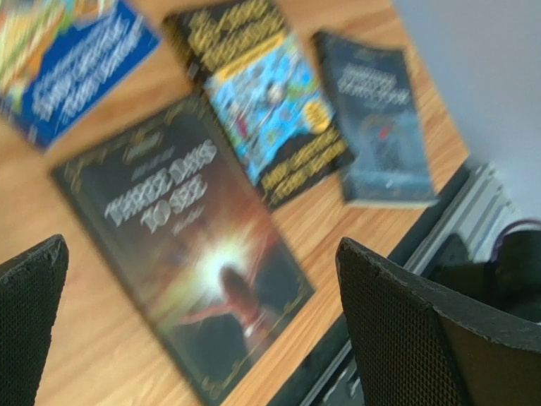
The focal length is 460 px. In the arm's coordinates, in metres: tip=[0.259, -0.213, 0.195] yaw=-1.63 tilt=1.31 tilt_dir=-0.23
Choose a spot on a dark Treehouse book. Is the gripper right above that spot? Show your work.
Dark Treehouse book: pixel (386, 178)
Spot straight below the gripper: (44, 310)
Offset right in the picture ≈ 0.358 m
Offset up in the picture ≈ 0.175 m
Picture right, in the arm's axes = (cos(yaw), sin(yaw)) = (cos(-1.63), sin(-1.63)) = (-0.059, -0.998)
Picture up, in the arm's axes = (-sin(yaw), cos(yaw)) = (0.998, -0.059)
Move = offset right × picture right + offset up × picture up = 0.358 × (-0.059, -0.998) + 0.175 × (0.998, -0.059) = (0.154, -0.368) m
Goal = tip + move = (0.259, -0.213) + (0.154, -0.368) = (0.413, -0.581) m
Length of the move = √(0.154² + (-0.368)²) = 0.399 m
Lined up (within 0.02 m)? 0.399 ≥ 0.02, so no
